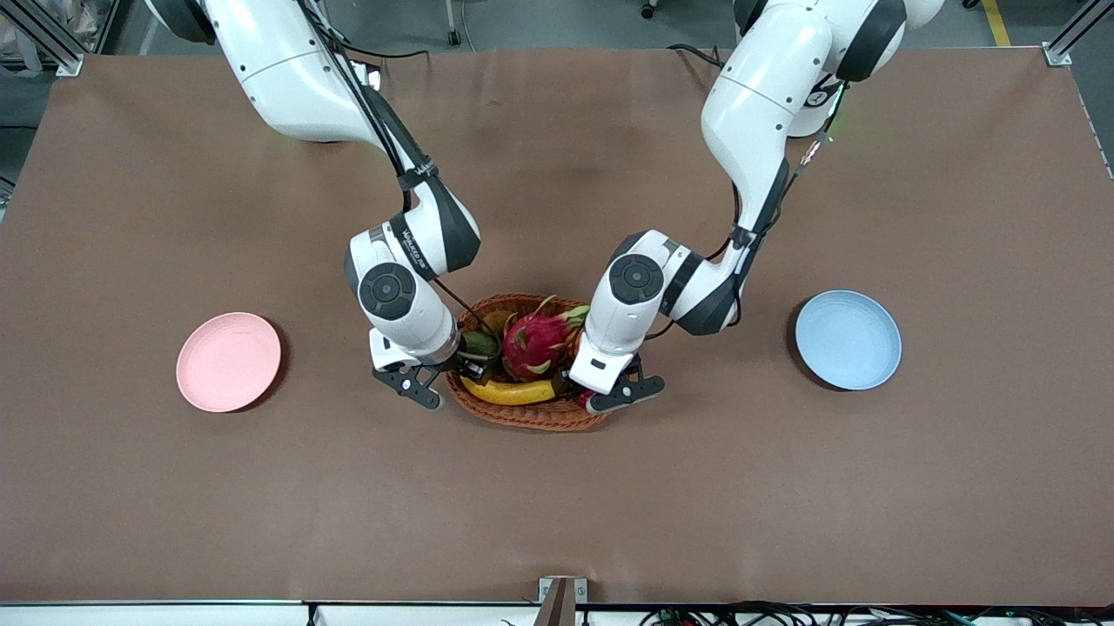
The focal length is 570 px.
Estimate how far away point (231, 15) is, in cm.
60.8
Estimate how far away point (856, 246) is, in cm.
118.3
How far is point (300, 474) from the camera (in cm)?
104.0
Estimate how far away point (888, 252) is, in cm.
117.8
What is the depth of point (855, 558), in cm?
97.4
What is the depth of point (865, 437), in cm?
105.3
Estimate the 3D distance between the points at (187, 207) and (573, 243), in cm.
83.9
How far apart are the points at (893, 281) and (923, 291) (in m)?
0.061
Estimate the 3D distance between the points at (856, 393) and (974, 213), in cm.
50.4
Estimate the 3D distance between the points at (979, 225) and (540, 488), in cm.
106.1
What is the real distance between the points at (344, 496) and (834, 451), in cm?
88.7
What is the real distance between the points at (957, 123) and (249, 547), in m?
1.690
